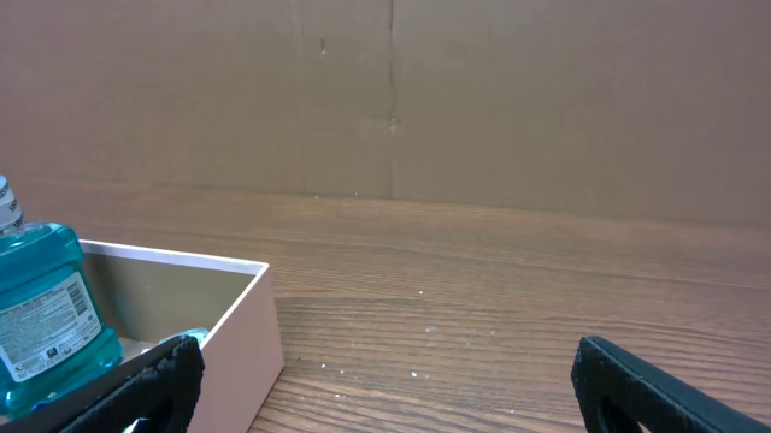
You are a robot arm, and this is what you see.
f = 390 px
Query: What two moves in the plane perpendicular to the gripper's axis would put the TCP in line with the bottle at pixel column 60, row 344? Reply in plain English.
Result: To center the bottle at pixel column 60, row 344 on the tool axis, the gripper moves 23.0 cm left and 12.8 cm down.
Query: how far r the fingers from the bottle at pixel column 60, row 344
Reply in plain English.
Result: Measured from the fingertips, the bottle at pixel column 60, row 344 is 29.7 cm away.
